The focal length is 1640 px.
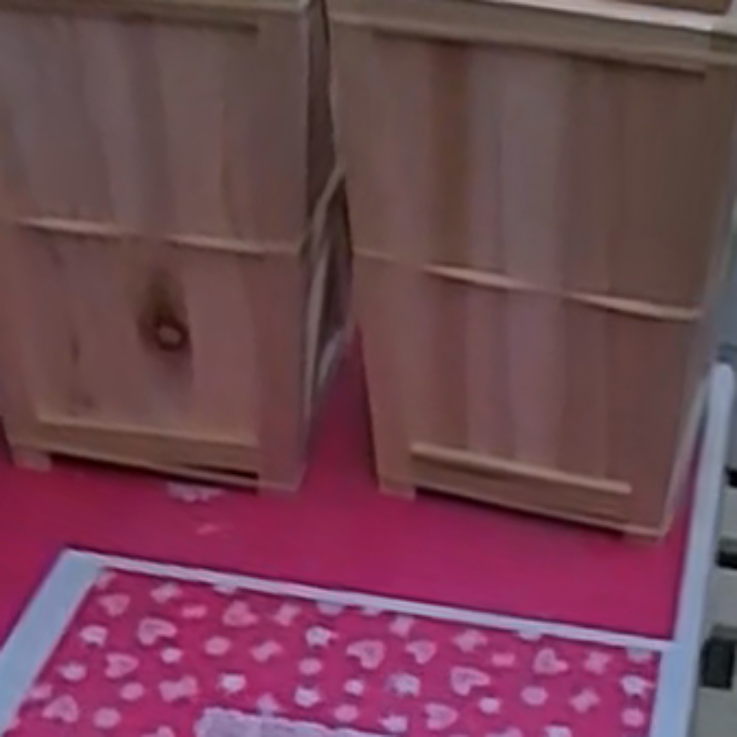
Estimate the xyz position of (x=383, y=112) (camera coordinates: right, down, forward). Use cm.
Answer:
(1.0, -15.0, 96.9)

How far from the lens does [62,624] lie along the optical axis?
1.066 m

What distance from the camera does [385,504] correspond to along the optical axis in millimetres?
1173

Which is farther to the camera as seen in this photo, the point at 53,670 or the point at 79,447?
the point at 79,447

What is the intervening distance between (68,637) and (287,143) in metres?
0.341

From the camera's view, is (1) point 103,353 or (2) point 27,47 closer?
(2) point 27,47

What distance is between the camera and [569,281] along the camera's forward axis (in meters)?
0.999

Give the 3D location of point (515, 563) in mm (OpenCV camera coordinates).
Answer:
(100, 133, 1111)

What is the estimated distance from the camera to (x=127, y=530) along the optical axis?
44.21 inches

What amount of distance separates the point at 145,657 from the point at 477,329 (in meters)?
0.291

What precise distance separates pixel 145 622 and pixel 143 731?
0.313 feet

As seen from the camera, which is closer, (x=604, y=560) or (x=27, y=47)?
(x=27, y=47)

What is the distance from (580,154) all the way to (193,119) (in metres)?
0.226

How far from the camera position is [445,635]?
1042 mm

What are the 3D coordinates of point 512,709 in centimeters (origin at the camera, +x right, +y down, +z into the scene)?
(8.7, 20.5, 97.8)

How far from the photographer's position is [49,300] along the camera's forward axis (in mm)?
1105

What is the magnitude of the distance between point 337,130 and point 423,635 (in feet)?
1.055

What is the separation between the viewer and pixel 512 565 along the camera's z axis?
1108 millimetres

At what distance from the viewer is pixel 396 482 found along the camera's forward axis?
1160 millimetres

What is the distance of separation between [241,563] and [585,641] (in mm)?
237

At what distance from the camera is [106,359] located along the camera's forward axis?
1128 mm
